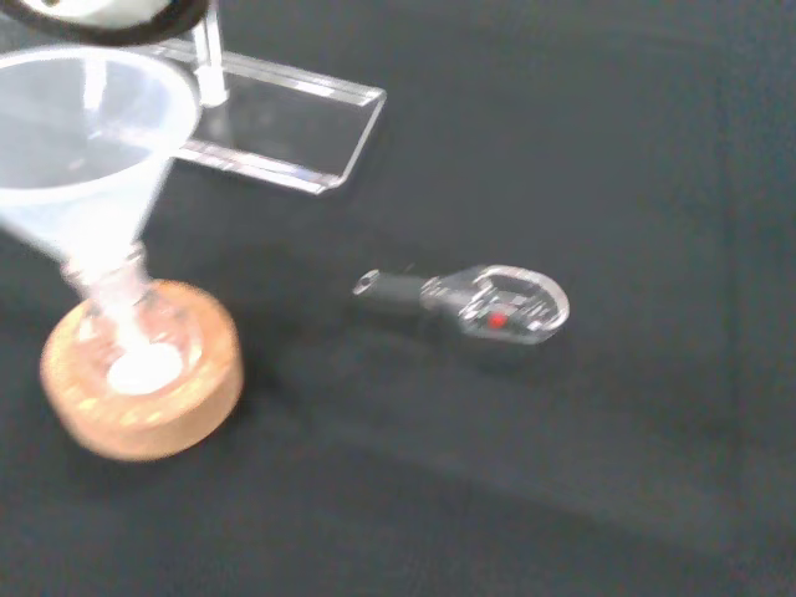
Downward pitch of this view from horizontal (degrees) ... 51 degrees
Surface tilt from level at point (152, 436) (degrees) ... 89 degrees
